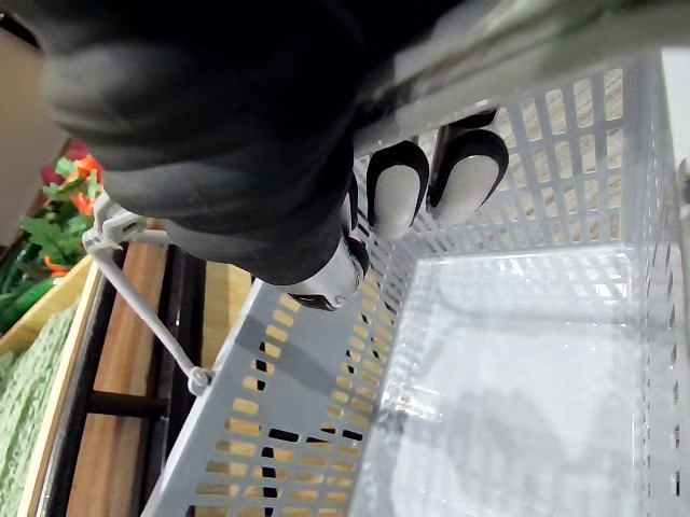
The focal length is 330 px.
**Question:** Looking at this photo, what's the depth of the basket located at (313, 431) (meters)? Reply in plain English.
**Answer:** In this image, the depth of the basket located at (313, 431) is roughly 0.270 m.

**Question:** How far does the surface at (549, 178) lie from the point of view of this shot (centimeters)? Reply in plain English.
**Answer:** From the viewpoint of this photo, the surface at (549, 178) is 24.7 cm away.

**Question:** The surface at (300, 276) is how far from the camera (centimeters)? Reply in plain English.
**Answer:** The z-distance from the camera to the surface at (300, 276) is 8.7 cm.

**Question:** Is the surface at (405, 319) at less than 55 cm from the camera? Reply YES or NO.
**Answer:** YES.

